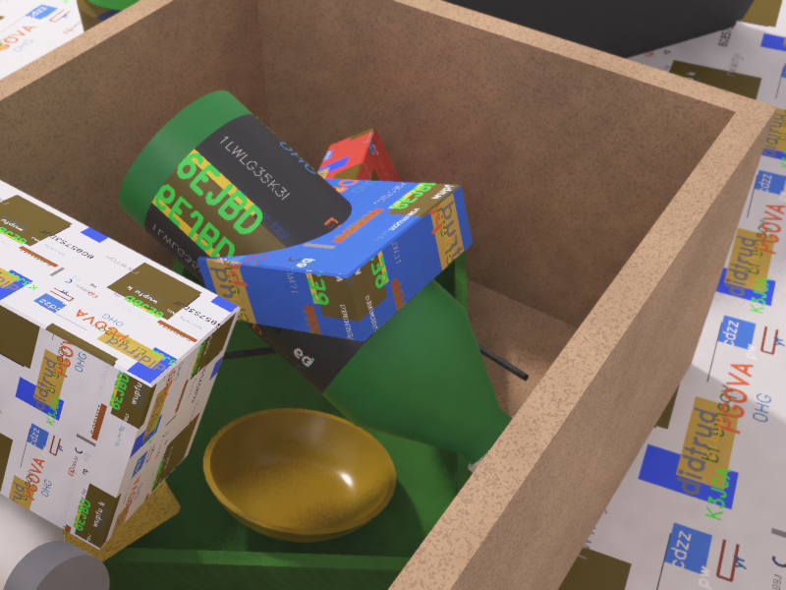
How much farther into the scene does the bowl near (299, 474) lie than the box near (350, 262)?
123 millimetres.

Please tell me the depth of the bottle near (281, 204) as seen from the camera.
374 millimetres.

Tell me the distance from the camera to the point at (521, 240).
534 millimetres.

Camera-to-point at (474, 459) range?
389 millimetres.

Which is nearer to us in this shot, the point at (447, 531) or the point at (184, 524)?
The point at (447, 531).

